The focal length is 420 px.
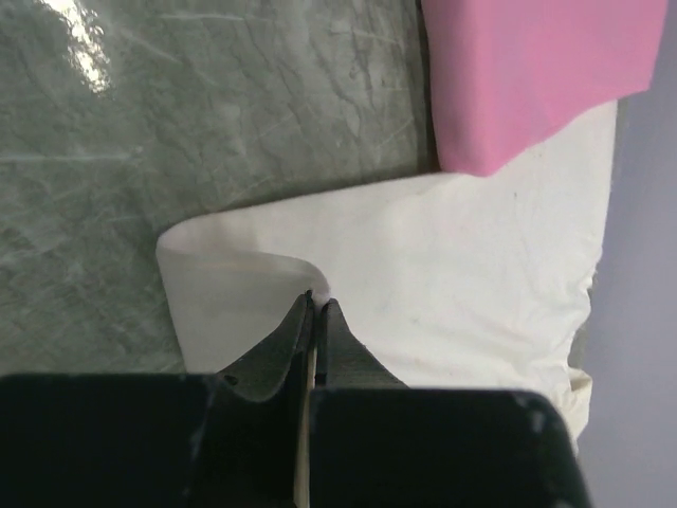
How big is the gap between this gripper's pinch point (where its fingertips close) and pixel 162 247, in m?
0.075

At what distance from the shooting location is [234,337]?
19.0cm

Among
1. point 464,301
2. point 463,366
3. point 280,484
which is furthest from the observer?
point 463,366

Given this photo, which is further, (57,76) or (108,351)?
(108,351)

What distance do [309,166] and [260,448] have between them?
0.538 feet

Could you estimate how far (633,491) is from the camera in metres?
0.632

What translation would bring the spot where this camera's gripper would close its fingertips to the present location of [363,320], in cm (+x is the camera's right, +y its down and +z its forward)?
(2.3, 2.3, 11.5)

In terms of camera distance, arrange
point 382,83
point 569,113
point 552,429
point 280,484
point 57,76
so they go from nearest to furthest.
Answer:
point 552,429 → point 280,484 → point 57,76 → point 382,83 → point 569,113

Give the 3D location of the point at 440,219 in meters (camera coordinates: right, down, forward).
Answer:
(0.068, -0.024, 0.271)

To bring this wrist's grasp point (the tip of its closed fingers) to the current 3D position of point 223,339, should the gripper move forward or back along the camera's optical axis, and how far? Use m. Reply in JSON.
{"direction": "forward", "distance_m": 0.041}

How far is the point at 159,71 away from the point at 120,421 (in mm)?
151

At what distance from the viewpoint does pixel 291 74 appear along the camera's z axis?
18.0cm

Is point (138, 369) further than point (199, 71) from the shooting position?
Yes

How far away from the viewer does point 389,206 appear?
0.791ft

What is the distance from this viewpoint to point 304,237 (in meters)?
0.214

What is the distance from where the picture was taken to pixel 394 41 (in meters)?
0.202

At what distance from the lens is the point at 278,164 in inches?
7.57

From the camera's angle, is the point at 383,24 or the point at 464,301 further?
the point at 464,301

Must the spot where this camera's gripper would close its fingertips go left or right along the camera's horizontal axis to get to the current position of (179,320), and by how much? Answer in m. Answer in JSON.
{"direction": "left", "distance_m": 0.066}

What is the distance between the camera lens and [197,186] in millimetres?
174

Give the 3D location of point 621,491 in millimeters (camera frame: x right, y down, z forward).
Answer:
(453, 374, 653)

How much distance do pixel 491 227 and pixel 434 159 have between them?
0.292 ft

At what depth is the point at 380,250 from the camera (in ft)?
0.824

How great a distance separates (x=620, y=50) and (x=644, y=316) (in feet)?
1.083

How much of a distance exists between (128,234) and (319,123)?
0.098 m

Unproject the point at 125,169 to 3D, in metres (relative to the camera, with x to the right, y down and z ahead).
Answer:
(-0.081, -0.033, 0.156)

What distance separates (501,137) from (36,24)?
0.198m
